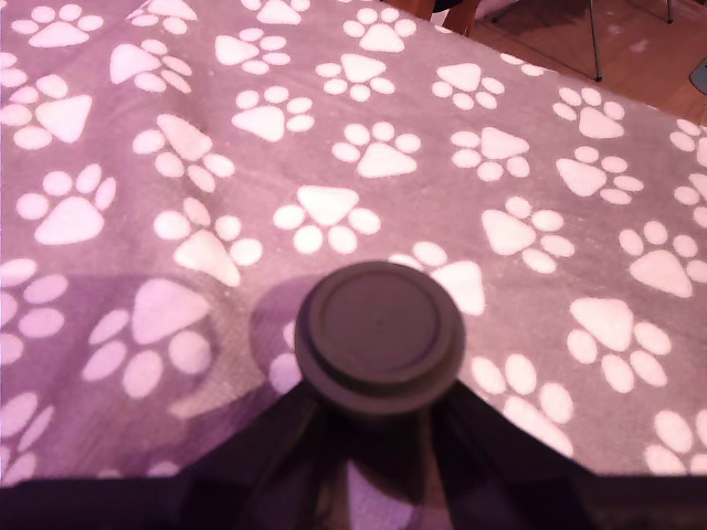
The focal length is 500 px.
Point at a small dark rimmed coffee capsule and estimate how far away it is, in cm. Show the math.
Location: (378, 335)
Opposite edges: (295, 329), (465, 350)
Span in the image = √((465 - 295)² + (350 - 329)²) = 171 px
True span ≈ 3.4 cm
Depth = focal length × true span / span in the image = 500 × 3.4 / 171 = 9.9 cm
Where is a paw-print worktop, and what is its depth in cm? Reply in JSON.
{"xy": [333, 133], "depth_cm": 19.3}
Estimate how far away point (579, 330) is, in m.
0.15
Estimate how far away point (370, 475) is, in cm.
12.1
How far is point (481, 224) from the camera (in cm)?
17.4
